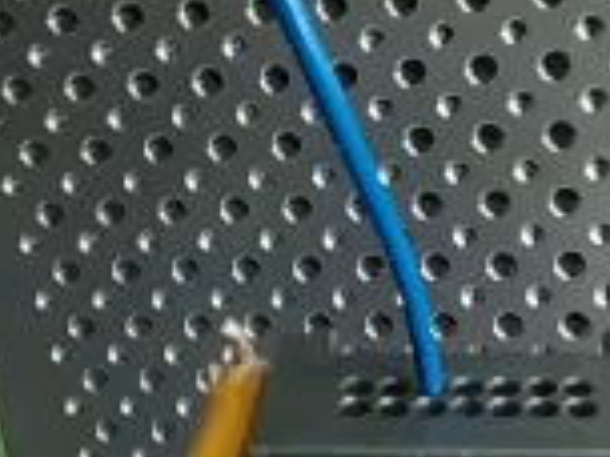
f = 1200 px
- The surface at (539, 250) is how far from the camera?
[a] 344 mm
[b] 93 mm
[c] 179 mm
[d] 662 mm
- a
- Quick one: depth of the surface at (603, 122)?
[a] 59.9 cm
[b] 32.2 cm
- b
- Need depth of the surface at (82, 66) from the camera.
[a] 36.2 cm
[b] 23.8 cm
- a
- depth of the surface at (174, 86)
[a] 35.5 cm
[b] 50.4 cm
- a
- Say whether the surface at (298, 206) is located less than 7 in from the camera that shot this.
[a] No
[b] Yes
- a
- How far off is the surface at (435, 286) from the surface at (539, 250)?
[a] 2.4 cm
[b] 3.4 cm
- b
